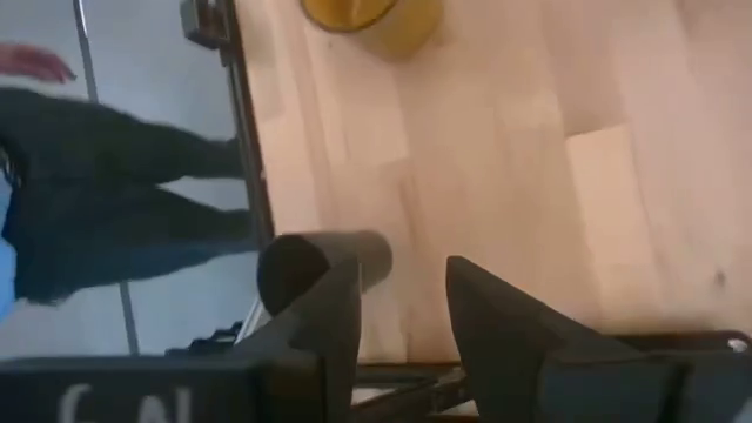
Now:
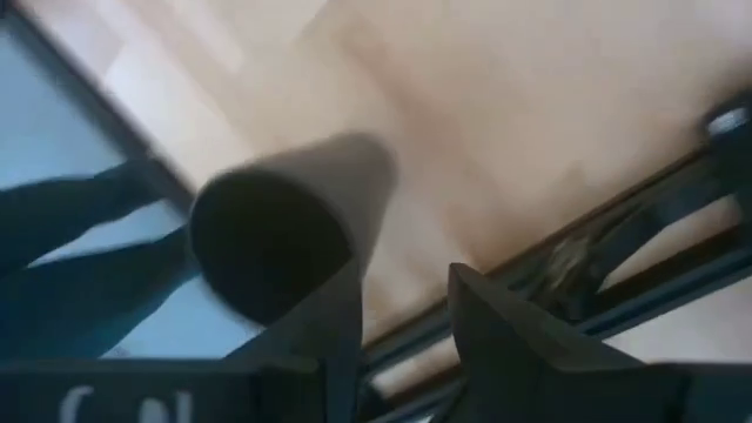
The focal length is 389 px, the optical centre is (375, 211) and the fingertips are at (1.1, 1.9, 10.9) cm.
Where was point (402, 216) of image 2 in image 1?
[379, 298]
